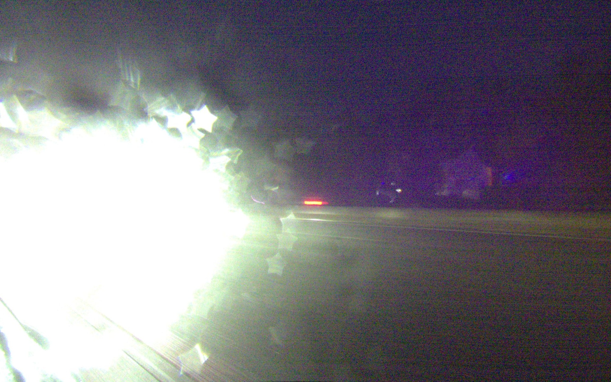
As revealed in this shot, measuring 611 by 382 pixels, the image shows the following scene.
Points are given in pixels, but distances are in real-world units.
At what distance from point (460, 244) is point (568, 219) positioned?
4.87 meters

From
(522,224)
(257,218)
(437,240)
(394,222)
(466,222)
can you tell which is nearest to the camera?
(437,240)

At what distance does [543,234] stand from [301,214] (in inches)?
444

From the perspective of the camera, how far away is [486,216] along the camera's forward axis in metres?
12.2

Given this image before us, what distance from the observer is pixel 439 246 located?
338 inches

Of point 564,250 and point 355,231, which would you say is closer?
point 564,250

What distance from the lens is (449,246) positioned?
8.54m

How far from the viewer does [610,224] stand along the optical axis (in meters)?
9.96

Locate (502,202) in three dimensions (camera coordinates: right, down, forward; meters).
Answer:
(7.54, 0.45, 11.86)

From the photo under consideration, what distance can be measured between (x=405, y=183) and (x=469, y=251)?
57.4 meters

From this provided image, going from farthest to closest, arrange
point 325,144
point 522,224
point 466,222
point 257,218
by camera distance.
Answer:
point 257,218
point 466,222
point 522,224
point 325,144

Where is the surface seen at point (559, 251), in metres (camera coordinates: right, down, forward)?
(6.22, 1.44, 7.64)

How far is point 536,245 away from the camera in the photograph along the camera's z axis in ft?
27.8

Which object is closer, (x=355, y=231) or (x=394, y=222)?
(x=355, y=231)

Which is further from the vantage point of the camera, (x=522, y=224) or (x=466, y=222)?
(x=466, y=222)

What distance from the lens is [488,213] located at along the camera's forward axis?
12173 mm

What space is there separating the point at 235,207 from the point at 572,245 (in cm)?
1842

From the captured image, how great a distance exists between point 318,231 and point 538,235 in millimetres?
7511

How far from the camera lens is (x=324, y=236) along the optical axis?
443 inches

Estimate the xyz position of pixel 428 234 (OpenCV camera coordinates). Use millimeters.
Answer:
(4439, 1494, 11075)

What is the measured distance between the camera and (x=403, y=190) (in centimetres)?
6229

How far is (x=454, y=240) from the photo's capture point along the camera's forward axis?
9.62m

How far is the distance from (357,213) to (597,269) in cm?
1041
